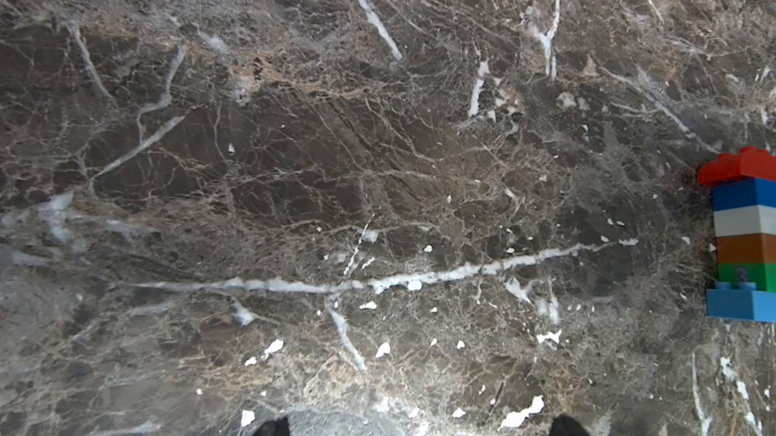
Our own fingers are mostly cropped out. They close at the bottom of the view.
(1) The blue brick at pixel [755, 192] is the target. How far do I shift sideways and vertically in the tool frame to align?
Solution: 24.9 cm to the right / 3.2 cm down
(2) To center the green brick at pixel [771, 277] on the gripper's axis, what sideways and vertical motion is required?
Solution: 25.2 cm to the right / 7.8 cm down
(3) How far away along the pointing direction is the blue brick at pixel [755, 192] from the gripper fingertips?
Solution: 20.0 cm
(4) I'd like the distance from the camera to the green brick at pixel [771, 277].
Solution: 27.9 cm
